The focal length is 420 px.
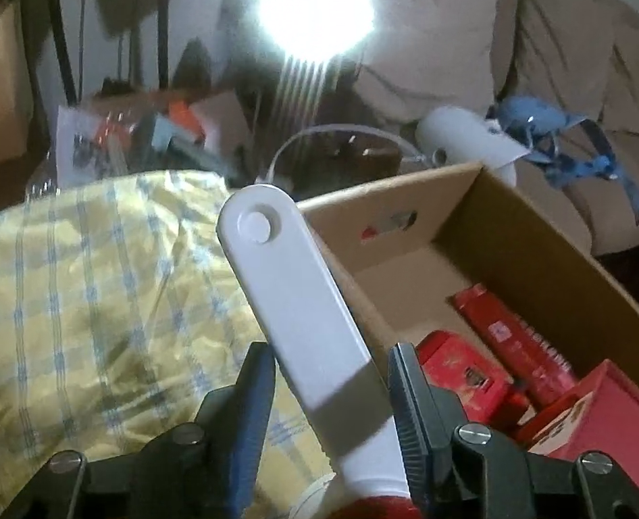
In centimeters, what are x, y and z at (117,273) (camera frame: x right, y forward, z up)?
(-14.2, 26.9, -1.0)

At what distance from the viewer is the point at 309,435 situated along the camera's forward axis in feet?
0.723

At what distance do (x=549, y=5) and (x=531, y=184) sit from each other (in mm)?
639

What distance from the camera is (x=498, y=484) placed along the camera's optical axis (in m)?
0.065

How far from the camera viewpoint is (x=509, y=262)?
403 mm

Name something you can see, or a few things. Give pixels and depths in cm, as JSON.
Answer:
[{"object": "yellow checked cloth", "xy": [50, 315], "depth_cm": 23.7}]

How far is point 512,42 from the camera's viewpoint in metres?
1.006

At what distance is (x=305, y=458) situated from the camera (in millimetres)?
211

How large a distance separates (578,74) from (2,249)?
148.2cm

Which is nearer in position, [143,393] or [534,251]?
[143,393]

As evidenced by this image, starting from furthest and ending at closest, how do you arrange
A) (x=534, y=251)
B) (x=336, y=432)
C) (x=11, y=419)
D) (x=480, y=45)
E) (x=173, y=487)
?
(x=480, y=45) > (x=534, y=251) > (x=11, y=419) > (x=336, y=432) > (x=173, y=487)

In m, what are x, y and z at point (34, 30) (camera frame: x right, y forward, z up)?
(-0.605, 0.627, 0.475)

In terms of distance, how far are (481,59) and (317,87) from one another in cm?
60.7

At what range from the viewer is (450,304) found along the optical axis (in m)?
0.407

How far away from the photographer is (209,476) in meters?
0.073

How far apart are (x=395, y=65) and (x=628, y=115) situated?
1.188 metres

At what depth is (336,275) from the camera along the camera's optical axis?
0.266m

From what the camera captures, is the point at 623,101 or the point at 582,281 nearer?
the point at 582,281
